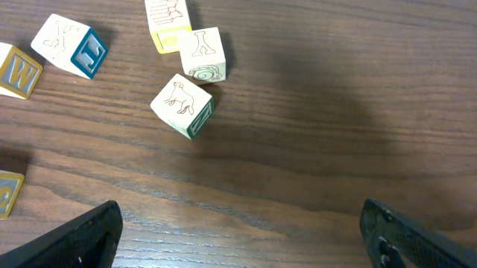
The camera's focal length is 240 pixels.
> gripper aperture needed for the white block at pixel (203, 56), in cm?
3
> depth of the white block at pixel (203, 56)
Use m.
0.17
